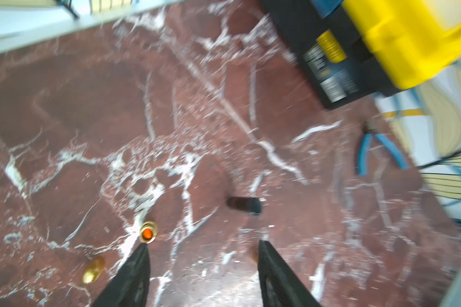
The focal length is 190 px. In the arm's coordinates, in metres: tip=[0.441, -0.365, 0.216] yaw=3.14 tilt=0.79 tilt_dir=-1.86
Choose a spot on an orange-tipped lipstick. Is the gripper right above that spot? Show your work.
Orange-tipped lipstick: pixel (148, 233)
Going straight down, the gripper lands at: (167, 216)
Error right in the picture ≈ -0.024 m
Error up in the picture ≈ -0.012 m
Picture right, in the arm's axes = (cos(yaw), sin(yaw)) = (cos(3.14), sin(3.14)) = (-1.000, 0.002)
Picture up, in the arm's axes = (-sin(yaw), cos(yaw)) = (-0.002, -1.000)
Move = error right × picture right + error up × picture up = -0.024 × (-1.000, 0.002) + (-0.012) × (-0.002, -1.000) = (0.024, 0.012) m
Target = tip + move = (0.441, -0.365) + (0.024, 0.012) = (0.465, -0.353) m
Distance to move = √(0.024² + 0.012²) = 0.027 m
Lined up (within 0.02 m)? 0.027 ≥ 0.02, so no
